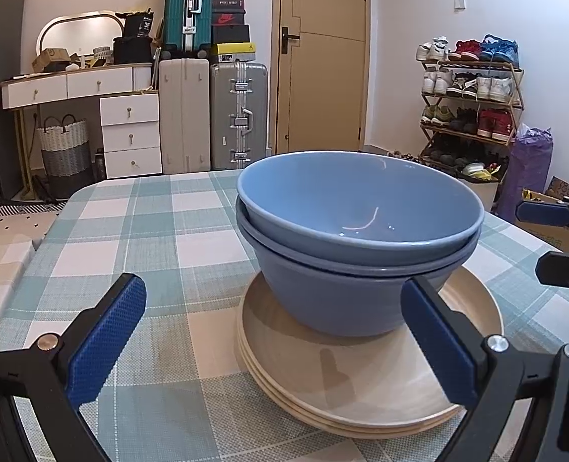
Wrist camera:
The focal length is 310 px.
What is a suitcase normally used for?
It is used for carrying clothes and belongings when travelling.
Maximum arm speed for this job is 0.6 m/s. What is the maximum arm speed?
The maximum arm speed is 0.6 m/s.
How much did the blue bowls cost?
Can't tell from the photo.
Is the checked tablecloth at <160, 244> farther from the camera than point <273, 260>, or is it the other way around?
The checked tablecloth at <160, 244> is farther.
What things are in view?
In view are stacked blue bowls on plates, a checked tablecloth, suitcases, a door, a rack of shoes, a white desk with drawers, a woven basket and black-and-blue gripper fingers.
